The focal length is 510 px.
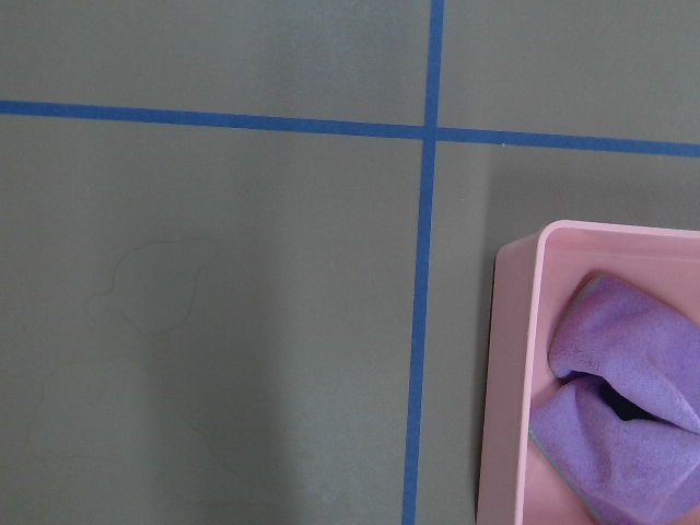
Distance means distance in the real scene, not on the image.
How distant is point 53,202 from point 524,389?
349 mm

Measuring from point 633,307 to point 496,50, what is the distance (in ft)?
0.70

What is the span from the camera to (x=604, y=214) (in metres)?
0.39

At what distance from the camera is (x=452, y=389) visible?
0.38m

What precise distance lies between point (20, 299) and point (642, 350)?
437mm

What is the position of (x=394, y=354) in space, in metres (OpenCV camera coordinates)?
(0.032, 0.071, 0.381)

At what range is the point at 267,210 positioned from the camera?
377mm

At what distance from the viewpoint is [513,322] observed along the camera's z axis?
0.32 meters

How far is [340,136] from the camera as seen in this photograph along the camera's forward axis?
37.9cm

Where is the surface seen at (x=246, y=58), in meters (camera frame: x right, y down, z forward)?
(-0.078, -0.151, 0.377)

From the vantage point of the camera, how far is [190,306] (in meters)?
0.38

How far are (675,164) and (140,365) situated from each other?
1.425ft

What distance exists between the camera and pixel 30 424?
14.68 inches

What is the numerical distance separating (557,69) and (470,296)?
186 millimetres

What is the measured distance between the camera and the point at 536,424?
367mm

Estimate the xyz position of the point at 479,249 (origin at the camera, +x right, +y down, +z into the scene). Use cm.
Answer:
(9.7, -0.8, 38.3)

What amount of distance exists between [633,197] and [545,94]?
10.4cm

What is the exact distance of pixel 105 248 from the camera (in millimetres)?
373
